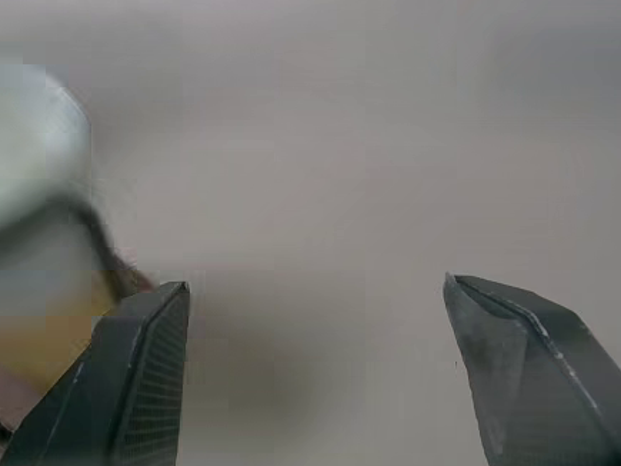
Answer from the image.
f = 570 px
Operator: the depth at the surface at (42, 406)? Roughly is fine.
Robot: 62 millimetres
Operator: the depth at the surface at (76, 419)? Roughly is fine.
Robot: 60 millimetres
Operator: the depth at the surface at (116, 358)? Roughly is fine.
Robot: 68 millimetres
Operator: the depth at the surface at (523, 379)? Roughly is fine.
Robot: 75 millimetres
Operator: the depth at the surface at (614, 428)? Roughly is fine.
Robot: 62 millimetres
